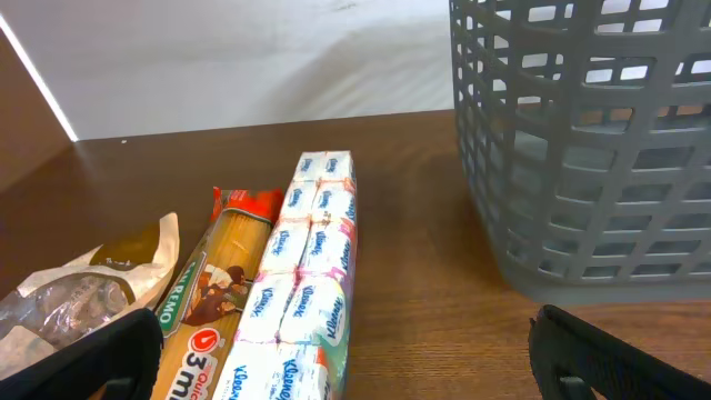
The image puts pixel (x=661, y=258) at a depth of 0.26 m.
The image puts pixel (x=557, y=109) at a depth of 0.20 m.
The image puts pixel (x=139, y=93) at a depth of 0.59 m.
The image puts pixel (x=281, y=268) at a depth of 0.24 m.
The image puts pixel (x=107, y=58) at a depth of 0.56 m.
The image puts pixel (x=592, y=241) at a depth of 0.25 m.
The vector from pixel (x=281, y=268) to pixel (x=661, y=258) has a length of 0.27 m.
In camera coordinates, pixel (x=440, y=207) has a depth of 0.39 m.
